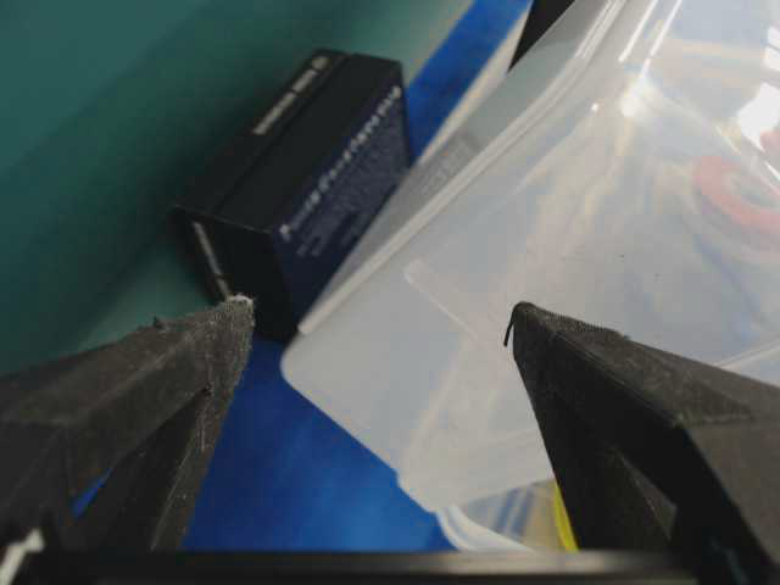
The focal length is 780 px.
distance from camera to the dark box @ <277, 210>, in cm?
approx. 33 centimetres
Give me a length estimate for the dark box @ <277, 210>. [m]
approx. 0.14 metres
